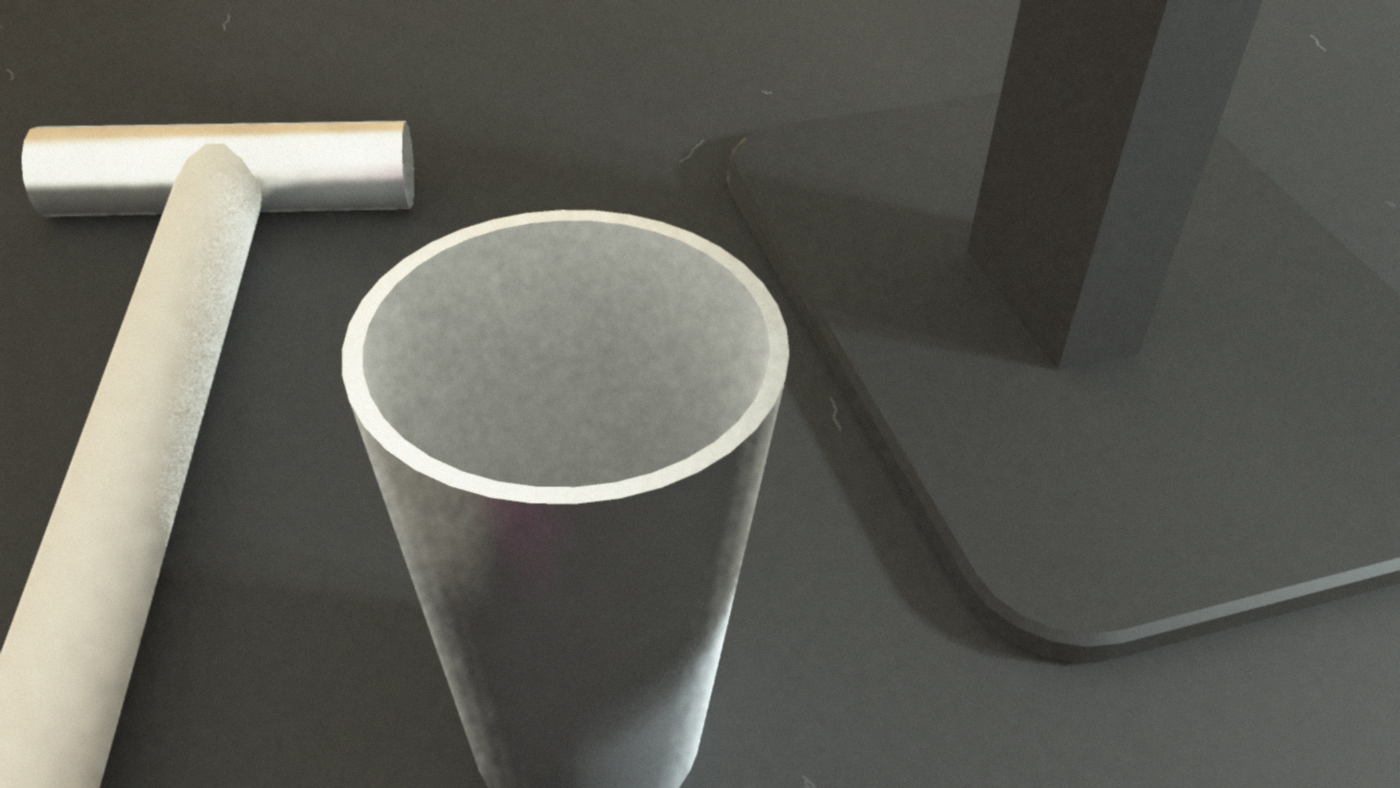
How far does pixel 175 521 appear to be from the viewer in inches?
12.42

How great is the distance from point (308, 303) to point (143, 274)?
0.149 feet

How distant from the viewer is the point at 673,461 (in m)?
0.251

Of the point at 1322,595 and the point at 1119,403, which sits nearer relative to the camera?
the point at 1322,595

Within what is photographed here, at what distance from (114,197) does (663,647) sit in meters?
0.263

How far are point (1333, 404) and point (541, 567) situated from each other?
0.246m

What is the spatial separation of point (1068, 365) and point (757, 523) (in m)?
0.098

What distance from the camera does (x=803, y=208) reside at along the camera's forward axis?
402mm

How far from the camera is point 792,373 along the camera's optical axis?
0.362 meters

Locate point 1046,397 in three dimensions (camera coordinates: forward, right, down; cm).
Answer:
(34.3, 9.1, 0.1)

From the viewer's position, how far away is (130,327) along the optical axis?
330mm

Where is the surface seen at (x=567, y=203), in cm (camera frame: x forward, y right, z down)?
(41.7, -4.2, -6.1)

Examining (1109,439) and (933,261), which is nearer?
(1109,439)

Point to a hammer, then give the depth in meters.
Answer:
(151, 394), 0.312 meters

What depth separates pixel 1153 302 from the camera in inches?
13.54

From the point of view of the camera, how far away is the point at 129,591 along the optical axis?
276 mm

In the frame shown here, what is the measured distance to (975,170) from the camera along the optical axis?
420 millimetres

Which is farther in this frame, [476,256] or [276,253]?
[276,253]
